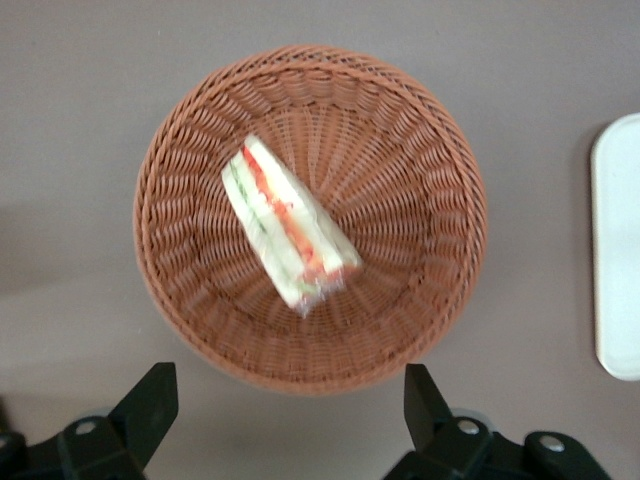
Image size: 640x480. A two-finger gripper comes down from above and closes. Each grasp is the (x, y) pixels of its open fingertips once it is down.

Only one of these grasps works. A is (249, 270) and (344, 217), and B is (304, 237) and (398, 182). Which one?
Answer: A

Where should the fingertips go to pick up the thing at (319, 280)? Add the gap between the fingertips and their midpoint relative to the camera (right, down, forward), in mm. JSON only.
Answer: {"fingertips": [[249, 267], [335, 209]], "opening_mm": 75, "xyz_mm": [-22, -4, 277]}

